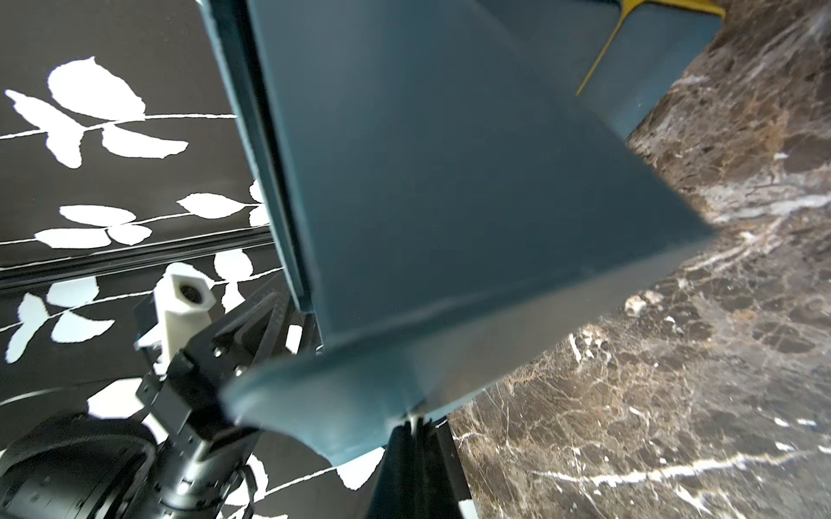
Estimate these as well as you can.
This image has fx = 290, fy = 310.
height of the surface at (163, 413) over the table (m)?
0.306 metres.
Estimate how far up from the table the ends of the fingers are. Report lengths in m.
0.196 metres.
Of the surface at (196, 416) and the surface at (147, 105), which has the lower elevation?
The surface at (196, 416).
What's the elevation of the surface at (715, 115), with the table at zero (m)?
0.000 metres.
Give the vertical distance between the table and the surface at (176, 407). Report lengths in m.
0.298 metres.
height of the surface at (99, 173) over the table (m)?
0.459 metres.
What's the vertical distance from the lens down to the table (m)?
0.219 metres.
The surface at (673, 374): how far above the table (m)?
0.000 metres.
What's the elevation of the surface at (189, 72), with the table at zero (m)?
0.294 metres.
